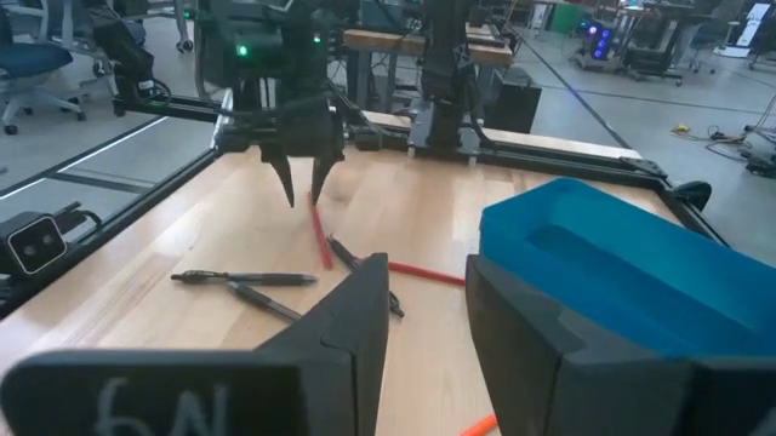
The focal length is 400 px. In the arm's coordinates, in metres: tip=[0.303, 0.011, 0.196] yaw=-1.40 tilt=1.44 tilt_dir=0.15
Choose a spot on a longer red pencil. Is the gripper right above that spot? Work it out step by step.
Longer red pencil: at (324, 248)
Where the gripper would land: below the image
Gap right in the image ≈ -0.063 m
Gap up in the image ≈ 0.292 m
Image right, in the arm's axes = (cos(yaw), sin(yaw)) = (cos(-1.40), sin(-1.40)) = (0.170, -0.985)
Image up, in the arm's axes = (-sin(yaw), cos(yaw)) = (0.985, 0.170)
Move = gap right × image right + gap up × image up = -0.063 × (0.170, -0.985) + 0.292 × (0.985, 0.170) = (0.277, 0.112) m
Target = tip + move = (0.303, 0.011) + (0.277, 0.112) = (0.580, 0.123) m
Distance to move = √(0.277² + 0.112²) = 0.299 m
Lined up (within 0.02 m)? 0.299 ≥ 0.02, so no
